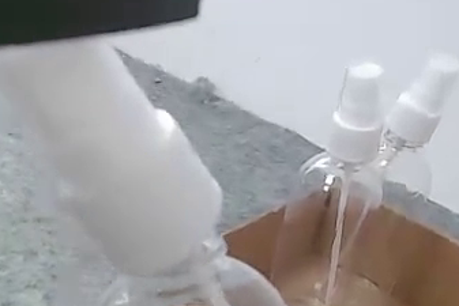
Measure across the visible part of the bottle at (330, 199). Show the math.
Actual size: about 3.7 cm
Edge pixels: (298, 188), (369, 213)
Apparent size = sqrt((369 - 298)^2 + (213 - 188)^2) = 75 px
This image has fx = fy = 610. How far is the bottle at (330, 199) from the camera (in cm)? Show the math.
Depth = focal length * actual size / apparent size = 610 * 3.7 / 75 = 30.1 cm
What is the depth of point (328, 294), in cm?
33.4
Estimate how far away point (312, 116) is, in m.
0.559
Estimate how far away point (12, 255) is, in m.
0.350
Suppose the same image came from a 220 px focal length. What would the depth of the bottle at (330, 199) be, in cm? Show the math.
Depth = focal length * actual size / apparent size = 220 * 3.7 / 75 = 10.9 cm
